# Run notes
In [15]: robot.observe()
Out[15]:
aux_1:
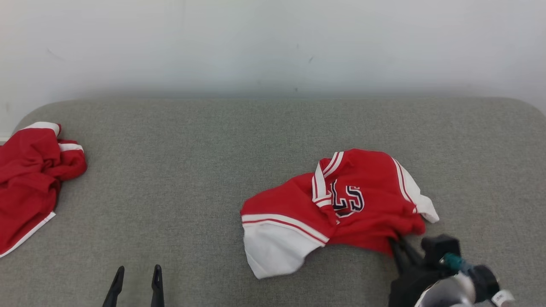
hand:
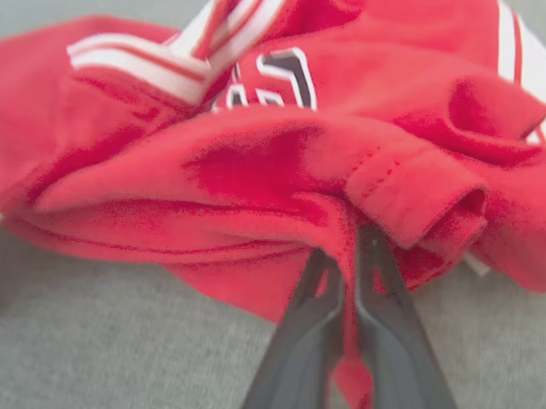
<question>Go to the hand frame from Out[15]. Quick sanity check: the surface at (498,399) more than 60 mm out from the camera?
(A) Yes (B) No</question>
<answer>(A)</answer>
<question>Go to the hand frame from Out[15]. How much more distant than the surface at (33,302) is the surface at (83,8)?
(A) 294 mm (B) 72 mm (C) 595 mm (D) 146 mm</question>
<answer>(D)</answer>
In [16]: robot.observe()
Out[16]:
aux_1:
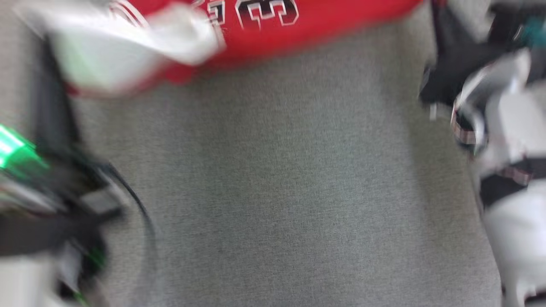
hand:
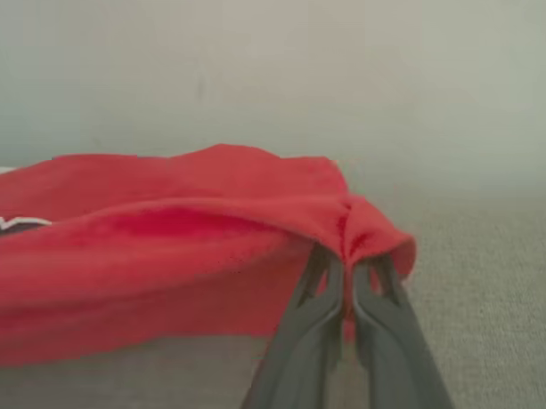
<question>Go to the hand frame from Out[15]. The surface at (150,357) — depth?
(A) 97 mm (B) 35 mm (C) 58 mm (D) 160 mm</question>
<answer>(D)</answer>
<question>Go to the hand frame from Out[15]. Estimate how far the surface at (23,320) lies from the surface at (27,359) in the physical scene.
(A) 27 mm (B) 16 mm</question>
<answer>(B)</answer>
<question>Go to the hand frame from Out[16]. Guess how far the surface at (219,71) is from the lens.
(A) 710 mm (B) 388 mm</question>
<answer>(B)</answer>
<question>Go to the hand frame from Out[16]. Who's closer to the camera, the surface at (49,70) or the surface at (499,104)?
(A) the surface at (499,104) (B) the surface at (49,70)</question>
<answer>(A)</answer>
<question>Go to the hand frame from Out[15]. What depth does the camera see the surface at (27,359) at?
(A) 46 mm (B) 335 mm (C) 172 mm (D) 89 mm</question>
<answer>(C)</answer>
